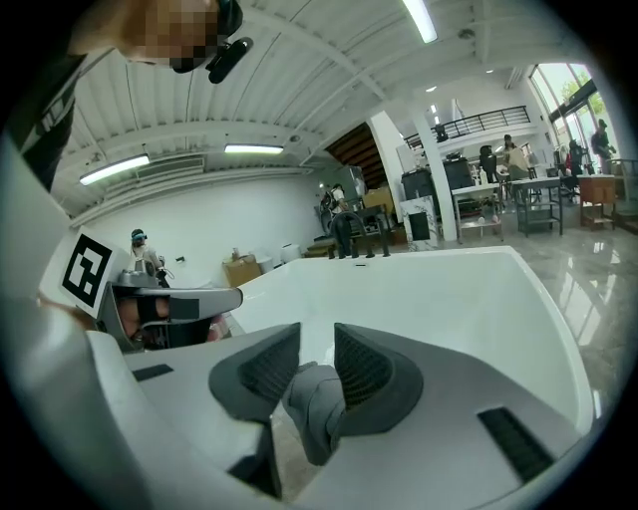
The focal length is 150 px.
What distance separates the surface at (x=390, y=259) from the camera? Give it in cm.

72.4 cm

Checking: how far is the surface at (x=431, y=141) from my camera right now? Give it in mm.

1751 mm

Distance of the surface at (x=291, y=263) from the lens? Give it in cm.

132.5 cm

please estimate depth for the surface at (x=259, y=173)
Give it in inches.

132.6 in

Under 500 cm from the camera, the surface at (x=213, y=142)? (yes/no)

yes

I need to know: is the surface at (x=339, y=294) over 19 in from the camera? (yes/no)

yes

